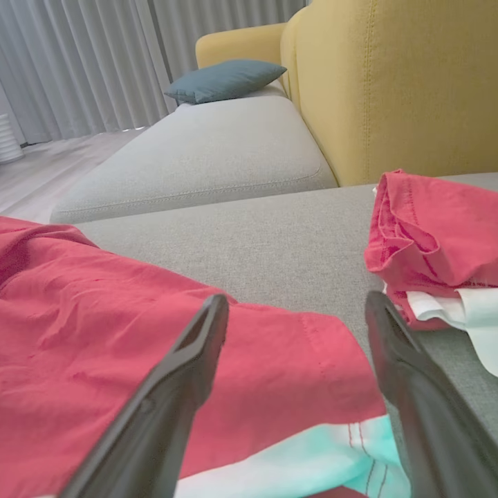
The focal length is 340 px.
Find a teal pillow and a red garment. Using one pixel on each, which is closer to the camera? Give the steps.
Teal pillow: at (222, 81), depth ≈ 151.9 cm
Red garment: at (31, 322), depth ≈ 20.6 cm
Depths: 20.6 < 151.9
Closer: red garment
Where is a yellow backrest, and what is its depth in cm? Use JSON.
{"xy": [416, 81], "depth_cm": 47.7}
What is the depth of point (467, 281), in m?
0.201
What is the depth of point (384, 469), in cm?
13.4
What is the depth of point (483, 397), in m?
0.169
